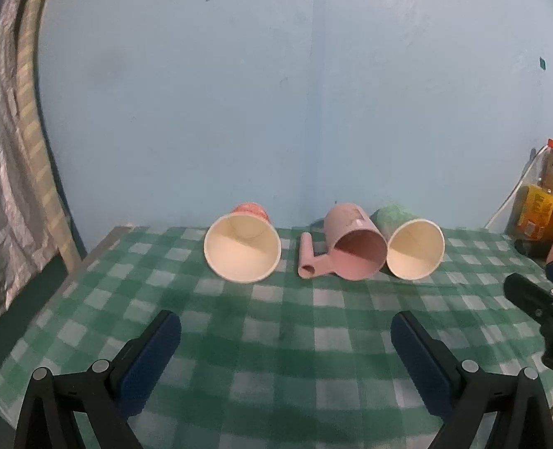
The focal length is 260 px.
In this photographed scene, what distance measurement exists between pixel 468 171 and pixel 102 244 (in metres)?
0.69

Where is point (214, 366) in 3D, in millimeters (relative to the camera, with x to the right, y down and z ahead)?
(-55, 123, 193)

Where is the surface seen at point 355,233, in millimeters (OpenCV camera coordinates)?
(113, 12, 351)

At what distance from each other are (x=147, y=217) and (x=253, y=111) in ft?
0.88

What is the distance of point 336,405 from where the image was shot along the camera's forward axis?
0.16m

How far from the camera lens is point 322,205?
0.43m

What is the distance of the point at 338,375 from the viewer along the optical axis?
0.19 m

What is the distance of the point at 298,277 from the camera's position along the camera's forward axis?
1.029ft

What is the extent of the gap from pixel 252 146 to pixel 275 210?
4.54 inches

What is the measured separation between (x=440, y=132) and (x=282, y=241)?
1.119ft

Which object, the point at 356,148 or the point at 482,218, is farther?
the point at 482,218

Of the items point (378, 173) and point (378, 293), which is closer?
point (378, 293)

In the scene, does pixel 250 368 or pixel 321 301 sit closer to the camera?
pixel 250 368

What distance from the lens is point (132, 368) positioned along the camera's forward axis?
60mm

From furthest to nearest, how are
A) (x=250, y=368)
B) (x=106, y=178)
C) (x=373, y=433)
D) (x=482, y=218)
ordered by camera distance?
(x=482, y=218), (x=106, y=178), (x=250, y=368), (x=373, y=433)

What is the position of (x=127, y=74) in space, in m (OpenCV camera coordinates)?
(-0.250, -0.253, 0.316)

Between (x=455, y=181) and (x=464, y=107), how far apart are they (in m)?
0.15

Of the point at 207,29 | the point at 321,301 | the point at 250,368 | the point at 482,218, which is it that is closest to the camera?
the point at 250,368

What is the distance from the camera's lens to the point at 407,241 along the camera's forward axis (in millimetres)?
361

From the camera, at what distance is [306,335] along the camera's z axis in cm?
22.9

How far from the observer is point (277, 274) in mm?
319

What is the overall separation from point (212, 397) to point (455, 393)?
0.591 feet

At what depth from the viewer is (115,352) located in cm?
18.9
